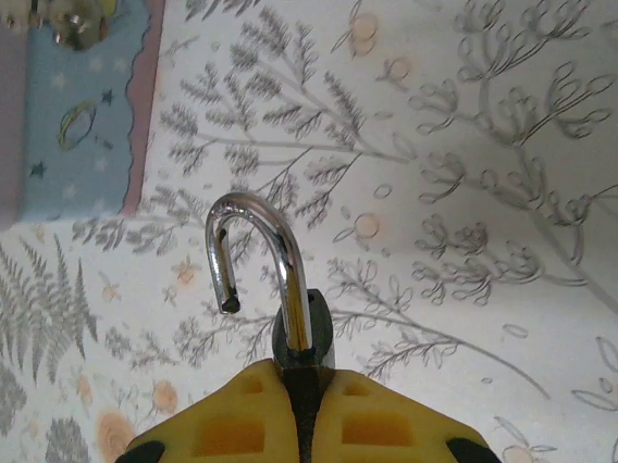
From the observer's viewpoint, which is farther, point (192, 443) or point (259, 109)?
point (259, 109)

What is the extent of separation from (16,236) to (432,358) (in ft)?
0.91

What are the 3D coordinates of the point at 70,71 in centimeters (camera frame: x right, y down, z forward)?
(-9.6, -6.5, 16.7)

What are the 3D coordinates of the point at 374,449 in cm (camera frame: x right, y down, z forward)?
(0.9, 3.1, 6.1)

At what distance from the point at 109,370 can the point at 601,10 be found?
27.1 cm

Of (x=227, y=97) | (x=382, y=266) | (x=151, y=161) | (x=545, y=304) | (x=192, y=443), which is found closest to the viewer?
(x=192, y=443)

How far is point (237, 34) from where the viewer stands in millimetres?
176

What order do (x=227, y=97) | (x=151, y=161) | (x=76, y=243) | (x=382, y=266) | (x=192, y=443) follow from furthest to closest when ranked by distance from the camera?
(x=76, y=243), (x=151, y=161), (x=227, y=97), (x=382, y=266), (x=192, y=443)

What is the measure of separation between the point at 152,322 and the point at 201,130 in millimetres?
102

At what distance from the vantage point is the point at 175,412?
8.53 inches

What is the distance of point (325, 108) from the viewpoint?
15.9 centimetres

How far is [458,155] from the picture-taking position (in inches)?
5.41

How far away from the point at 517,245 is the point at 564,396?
0.156 feet

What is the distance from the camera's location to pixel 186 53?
0.19m

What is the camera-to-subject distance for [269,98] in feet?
0.56

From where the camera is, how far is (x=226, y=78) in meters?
0.18

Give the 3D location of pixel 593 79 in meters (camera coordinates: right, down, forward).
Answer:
(0.079, -0.042, 0.118)

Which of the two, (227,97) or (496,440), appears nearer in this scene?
(496,440)

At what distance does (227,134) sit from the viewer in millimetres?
183

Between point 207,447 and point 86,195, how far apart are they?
15.8 centimetres

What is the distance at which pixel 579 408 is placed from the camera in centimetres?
12.7

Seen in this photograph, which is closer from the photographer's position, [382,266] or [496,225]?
[496,225]

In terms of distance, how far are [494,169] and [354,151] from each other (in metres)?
0.05
